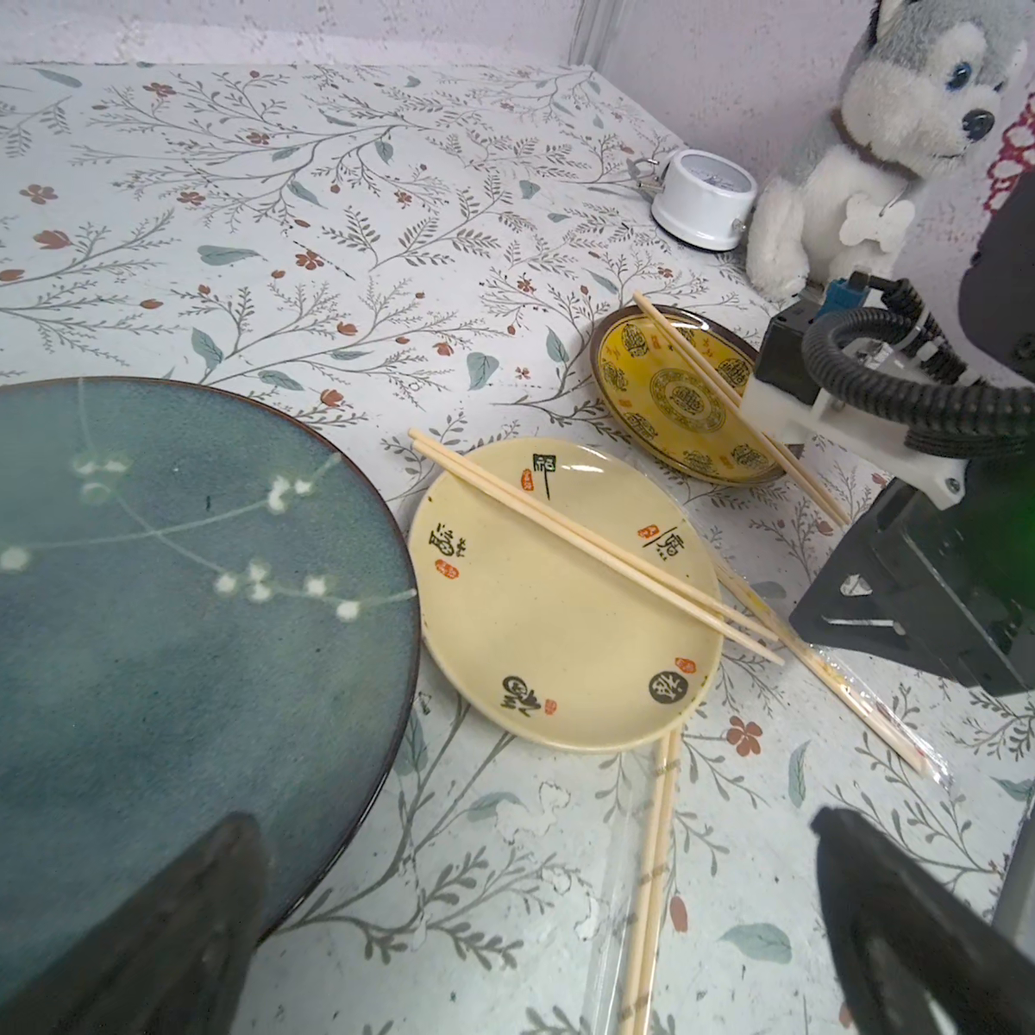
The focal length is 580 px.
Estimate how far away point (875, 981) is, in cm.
7.9
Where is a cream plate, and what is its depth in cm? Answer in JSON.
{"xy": [582, 662], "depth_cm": 25.0}
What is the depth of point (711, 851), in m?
0.225
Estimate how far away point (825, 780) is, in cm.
25.7
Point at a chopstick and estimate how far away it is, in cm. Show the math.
Pixel: (674, 591)
Edges: (412, 440), (723, 618)
Span in the image = √((723 - 412)² + (618 - 440)²) = 358 px
True span ≈ 16.6 cm
Depth = focal length × true span / span in the image = 580 × 16.6 / 358 = 26.9 cm
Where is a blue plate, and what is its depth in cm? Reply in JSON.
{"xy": [93, 609], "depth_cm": 20.3}
